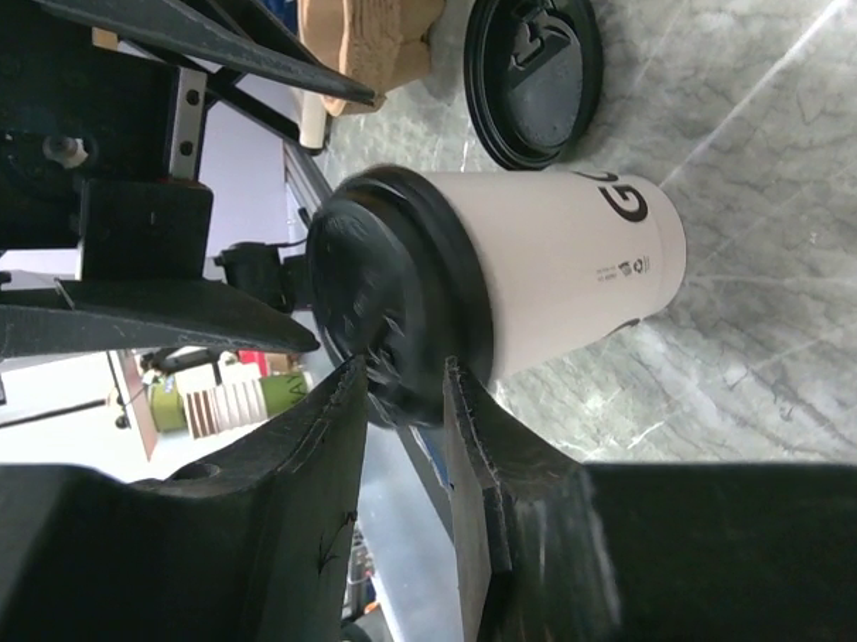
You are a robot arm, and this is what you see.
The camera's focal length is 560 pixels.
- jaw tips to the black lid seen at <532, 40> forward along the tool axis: 18.1 cm.
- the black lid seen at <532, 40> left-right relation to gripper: Right.
